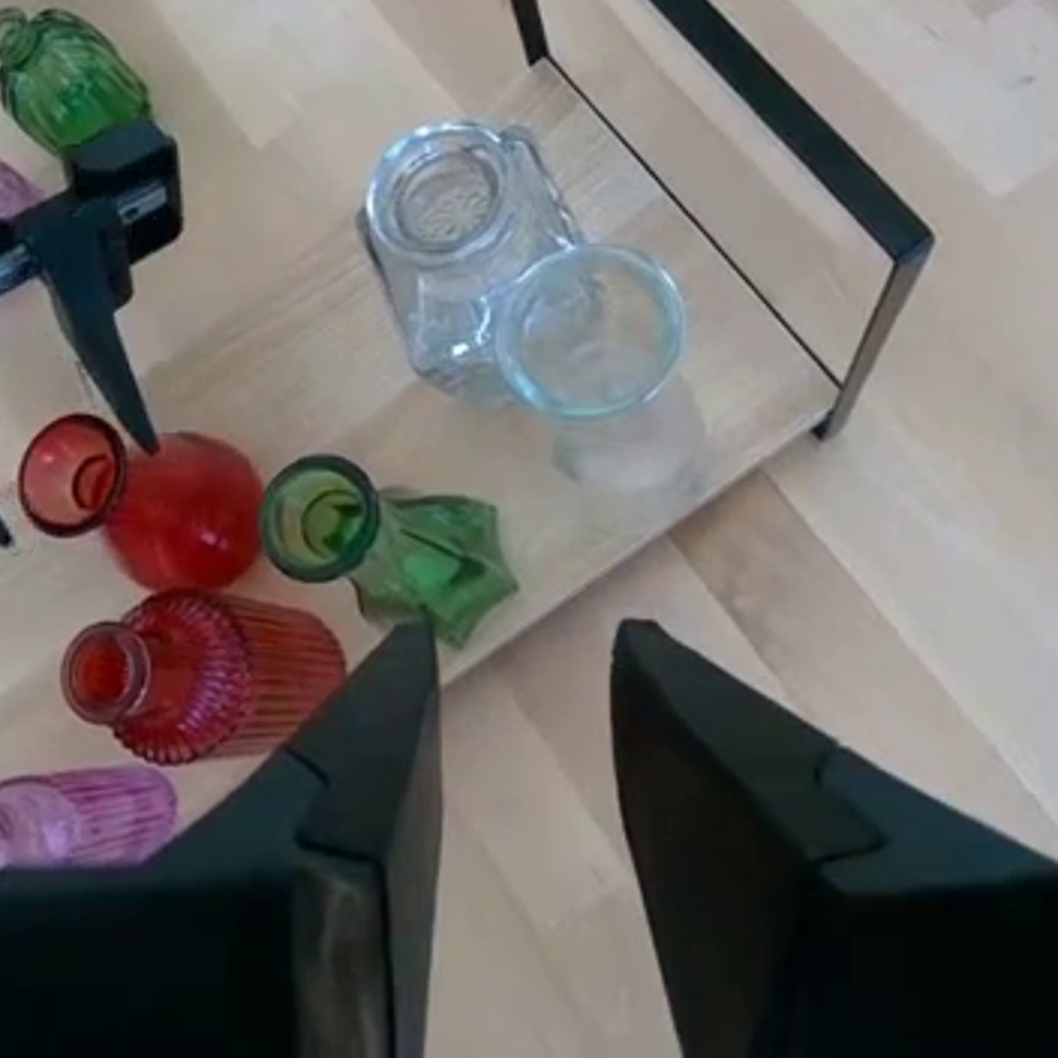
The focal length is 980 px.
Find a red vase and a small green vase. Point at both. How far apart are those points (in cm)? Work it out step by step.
Red vase: pixel (208, 671), depth ~ 30.7 cm
Small green vase: pixel (73, 91), depth ~ 49.5 cm
Difference across the image ~ 28.7 cm
Depth difference = 49.5 - 30.7 = 18.8 cm
Straight-line distance = sqrt(difference across the image**2 + depth difference**2) = sqrt(28.7**2 + 18.8**2) = 34.3 cm
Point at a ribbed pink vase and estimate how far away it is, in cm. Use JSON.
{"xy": [94, 816], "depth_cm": 35.6}
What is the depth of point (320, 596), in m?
0.405
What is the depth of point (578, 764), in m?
0.403
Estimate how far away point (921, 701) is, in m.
0.370
